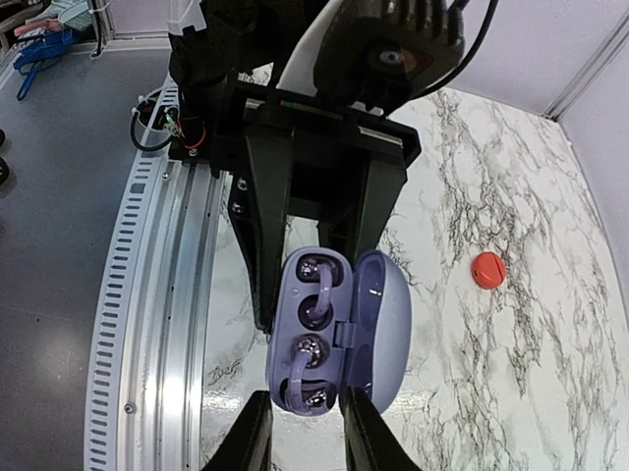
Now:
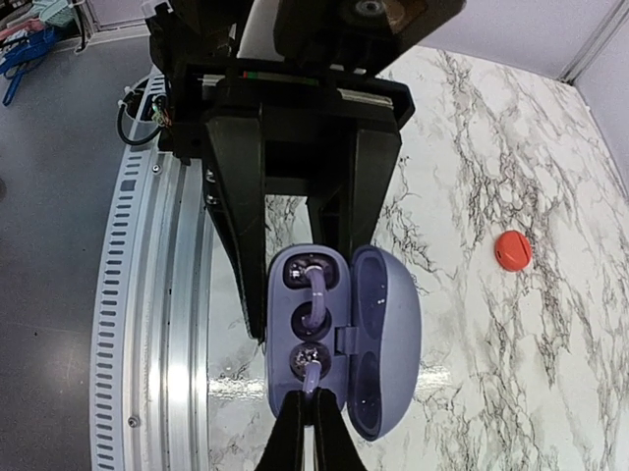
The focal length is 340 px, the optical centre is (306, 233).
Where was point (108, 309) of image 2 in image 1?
[112, 301]
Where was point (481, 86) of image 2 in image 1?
[468, 120]
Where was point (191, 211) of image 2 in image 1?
[195, 217]
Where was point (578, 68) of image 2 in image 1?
[562, 105]
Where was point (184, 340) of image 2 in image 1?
[183, 334]
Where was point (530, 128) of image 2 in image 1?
[511, 160]
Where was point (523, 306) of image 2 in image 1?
[496, 321]
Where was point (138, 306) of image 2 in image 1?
[141, 300]
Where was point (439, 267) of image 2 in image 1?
[420, 281]
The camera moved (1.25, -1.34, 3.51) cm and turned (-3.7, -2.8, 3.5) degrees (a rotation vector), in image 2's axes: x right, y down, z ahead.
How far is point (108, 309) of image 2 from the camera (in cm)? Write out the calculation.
Match in image 1: (112, 301)
Lens distortion: too large to triangulate
Depth by eye ≈ 30.1 cm
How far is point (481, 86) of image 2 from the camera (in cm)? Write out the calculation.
Match in image 1: (468, 120)
Lens distortion: too large to triangulate
Depth by eye ≈ 47.6 cm
